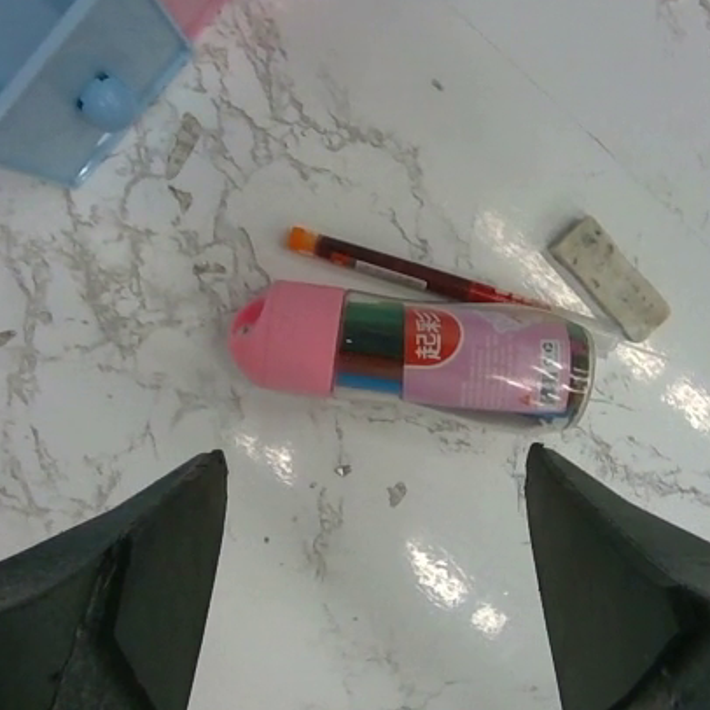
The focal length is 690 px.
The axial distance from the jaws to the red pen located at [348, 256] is 13.3 centimeters.
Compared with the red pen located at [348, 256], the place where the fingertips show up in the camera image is lower.
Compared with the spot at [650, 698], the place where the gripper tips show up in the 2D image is higher.
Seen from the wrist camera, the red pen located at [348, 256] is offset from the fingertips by 1.1 centimeters to the left.
